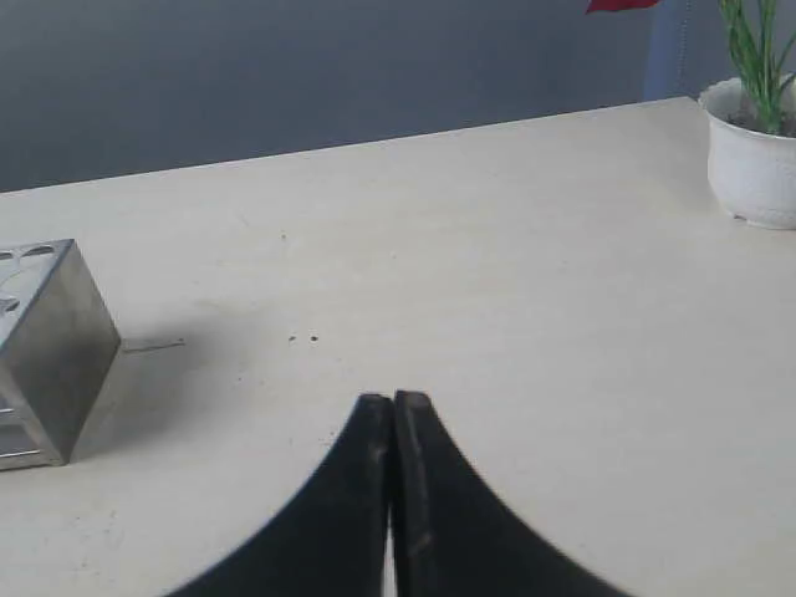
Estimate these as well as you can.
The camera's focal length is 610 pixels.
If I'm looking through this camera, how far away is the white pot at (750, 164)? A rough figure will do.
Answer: 456 mm
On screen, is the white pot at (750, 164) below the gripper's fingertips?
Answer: no
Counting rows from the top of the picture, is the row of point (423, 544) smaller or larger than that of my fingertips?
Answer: larger
